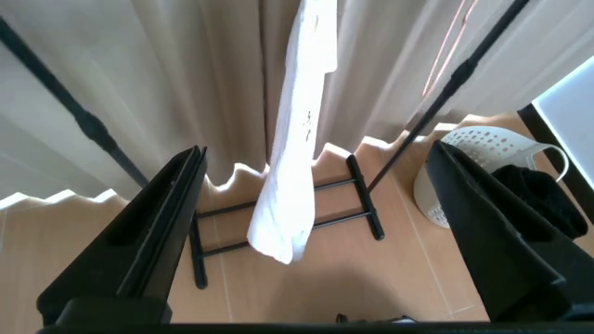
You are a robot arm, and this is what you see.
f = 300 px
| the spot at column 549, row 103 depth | 148 cm |
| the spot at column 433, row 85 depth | 104 cm |
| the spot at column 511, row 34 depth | 85 cm |
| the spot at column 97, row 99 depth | 76 cm |
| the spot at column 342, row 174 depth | 142 cm |
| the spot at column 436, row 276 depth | 124 cm |
